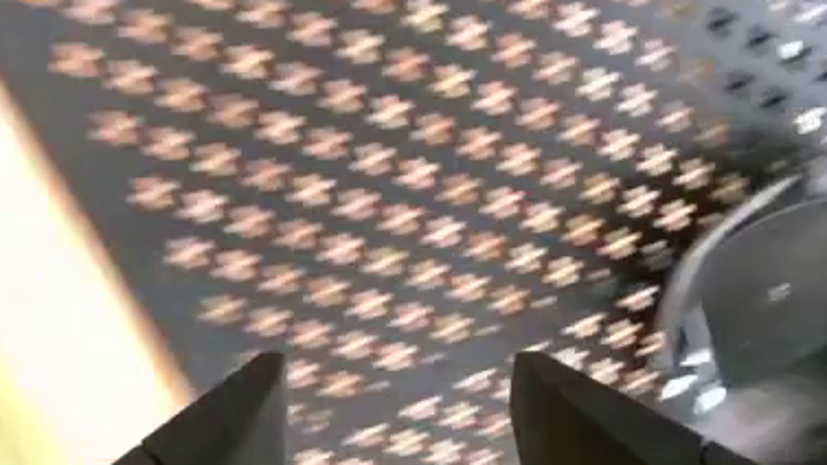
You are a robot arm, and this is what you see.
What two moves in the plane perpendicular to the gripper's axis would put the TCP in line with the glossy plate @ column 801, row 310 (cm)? right: 22.4 centimeters; down: 9.8 centimeters
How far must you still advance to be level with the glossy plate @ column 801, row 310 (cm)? approx. 23.7 centimeters
